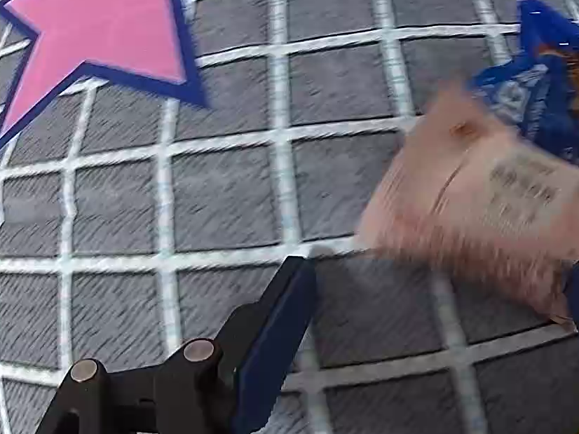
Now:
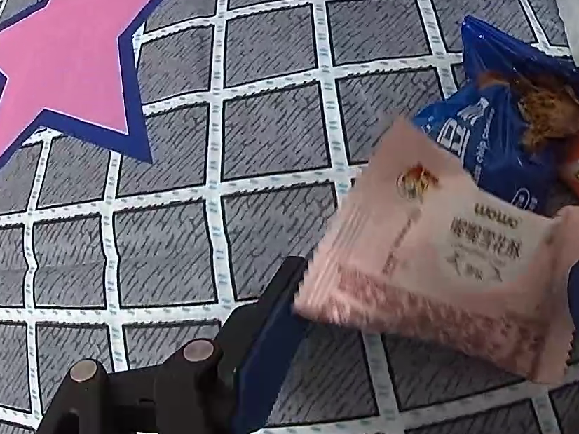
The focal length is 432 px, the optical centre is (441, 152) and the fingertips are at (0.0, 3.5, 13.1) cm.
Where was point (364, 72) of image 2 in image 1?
[425, 35]
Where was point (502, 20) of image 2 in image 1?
out of view
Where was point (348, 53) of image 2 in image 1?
[408, 18]
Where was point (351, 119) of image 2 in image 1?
[415, 75]
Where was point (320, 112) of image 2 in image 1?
[384, 68]
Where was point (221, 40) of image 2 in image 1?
[280, 0]
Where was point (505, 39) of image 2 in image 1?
[556, 12]
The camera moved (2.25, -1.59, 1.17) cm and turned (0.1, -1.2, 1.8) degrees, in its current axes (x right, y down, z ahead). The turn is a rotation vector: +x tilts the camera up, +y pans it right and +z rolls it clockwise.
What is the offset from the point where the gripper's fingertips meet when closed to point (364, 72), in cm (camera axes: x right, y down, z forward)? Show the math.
In image 1: (425, 35)
Lens distortion: small
Corrected for the turn = (425, 35) rotated by (-0.1, 1.2, -1.8) degrees = (430, 36)
Parallax in x = 430 - 364 = 66 px
Pixels from centre = 430 - 441 = -11 px
Depth = (focal length * move right - pixels from centre * move ahead) / parallax = (432 * 2.25 - (-11) * 1.17) / 66 = (972 - (-12.87)) / 66 = 984.87 / 66 = 14.9 cm
Right of the camera = (x - centre x) * depth / focal length = (364 - 441) * 14.9 / 432 = -2.7 cm
Down from the camera = (y - centre y) * depth / focal length = (72 - 152) * 14.9 / 432 = -2.8 cm
From the fingertips = (right, down, depth) - fingertips = (-2.7, -2.8, 14.9) - (0.0, 3.5, 13.1) = (-2.7, -6.3, 1.8) cm
If I closed now, would that point be between the fingertips? no
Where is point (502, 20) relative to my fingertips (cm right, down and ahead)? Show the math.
In image 1: out of view, so can't triangulate
Depth by eye ≈ 16.8 cm
Right of the camera ≈ 2.5 cm
Down from the camera ≈ -5.3 cm
From the fingertips = (right, down, depth) - fingertips = (2.5, -5.3, 16.8) - (0.0, 3.5, 13.1) = (2.5, -8.8, 3.7) cm
If I closed now, would that point be between the fingertips? no
